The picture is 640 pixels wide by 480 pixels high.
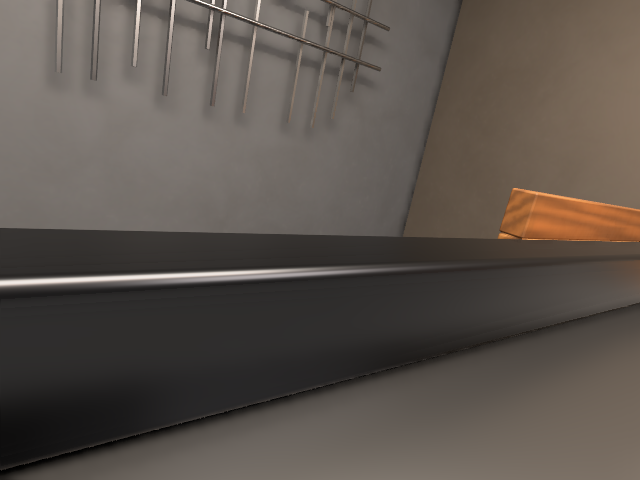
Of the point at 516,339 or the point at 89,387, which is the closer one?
the point at 89,387

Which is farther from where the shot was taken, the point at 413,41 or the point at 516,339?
the point at 413,41

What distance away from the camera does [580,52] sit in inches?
73.37

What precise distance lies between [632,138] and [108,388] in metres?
2.156

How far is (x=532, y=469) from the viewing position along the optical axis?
20.9cm

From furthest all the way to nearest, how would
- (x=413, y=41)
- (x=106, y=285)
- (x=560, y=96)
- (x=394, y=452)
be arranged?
(x=413, y=41) → (x=560, y=96) → (x=394, y=452) → (x=106, y=285)

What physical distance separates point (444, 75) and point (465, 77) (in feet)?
0.525

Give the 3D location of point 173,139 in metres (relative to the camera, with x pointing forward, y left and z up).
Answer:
(1.731, 0.640, 0.439)

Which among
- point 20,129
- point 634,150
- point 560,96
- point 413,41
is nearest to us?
point 20,129

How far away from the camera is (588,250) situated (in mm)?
466

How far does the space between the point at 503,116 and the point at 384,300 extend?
2262 mm

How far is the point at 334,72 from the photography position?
2079 mm

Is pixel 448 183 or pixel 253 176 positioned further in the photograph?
pixel 448 183

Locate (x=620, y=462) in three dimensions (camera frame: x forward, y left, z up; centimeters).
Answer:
(22.9, -17.3, -12.8)

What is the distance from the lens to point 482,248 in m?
0.349

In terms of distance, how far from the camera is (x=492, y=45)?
2.218 m

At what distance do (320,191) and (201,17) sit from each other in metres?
1.025

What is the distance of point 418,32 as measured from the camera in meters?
2.311

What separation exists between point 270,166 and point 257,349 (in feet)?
6.243

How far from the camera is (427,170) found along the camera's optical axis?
101.21 inches

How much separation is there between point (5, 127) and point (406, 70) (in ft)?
6.485

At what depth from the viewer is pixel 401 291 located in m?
0.250

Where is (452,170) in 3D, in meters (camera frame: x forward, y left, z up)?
(2.419, -0.809, 0.424)
